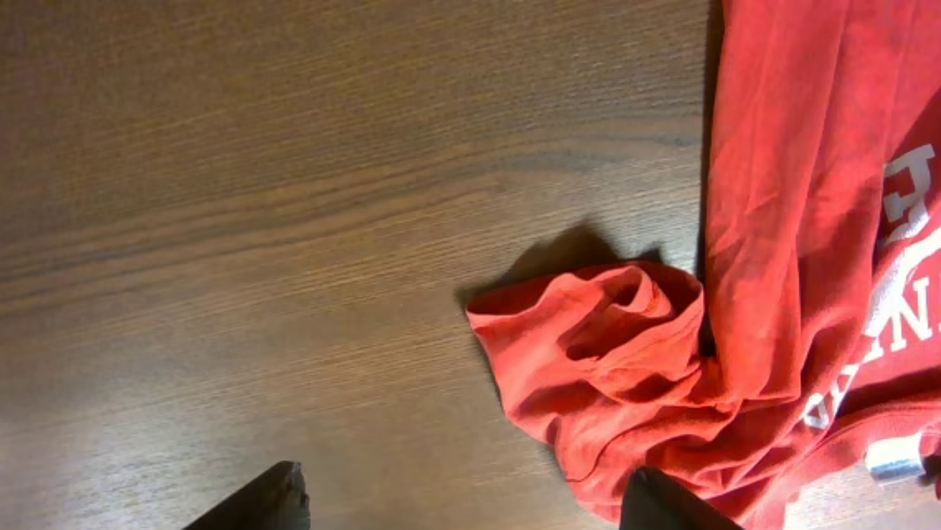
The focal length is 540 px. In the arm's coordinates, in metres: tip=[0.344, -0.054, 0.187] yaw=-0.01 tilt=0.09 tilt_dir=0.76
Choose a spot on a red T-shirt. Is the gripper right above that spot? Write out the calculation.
Red T-shirt: pixel (852, 223)
Spot straight below the gripper: (442, 227)
Error right in the image ≈ 0.211 m
Error up in the image ≈ 0.003 m
Image right, in the arm's axes = (cos(yaw), sin(yaw)) = (cos(-0.01), sin(-0.01)) = (1.000, -0.010)
Image up, in the arm's axes = (-sin(yaw), cos(yaw)) = (0.010, 1.000)
Move = error right × image right + error up × image up = 0.211 × (1.000, -0.010) + 0.003 × (0.010, 1.000) = (0.211, 0.001) m
New position = tip + move = (0.344, -0.054) + (0.211, 0.001) = (0.555, -0.053) m
Distance to move = √(0.211² + 0.001²) = 0.211 m
Lined up (within 0.02 m)? 0.211 ≥ 0.02, so no
